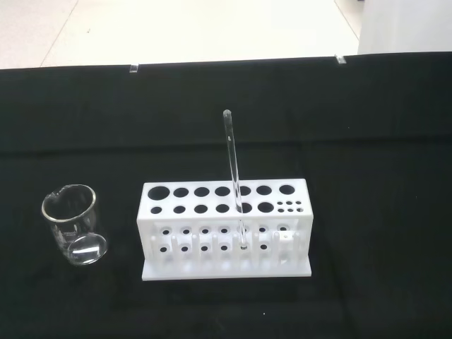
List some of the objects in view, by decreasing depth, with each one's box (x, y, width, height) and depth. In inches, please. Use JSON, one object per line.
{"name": "glass beaker", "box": [42, 184, 65, 82], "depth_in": 23.7}
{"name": "white test tube rack", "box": [137, 179, 177, 101], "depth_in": 22.4}

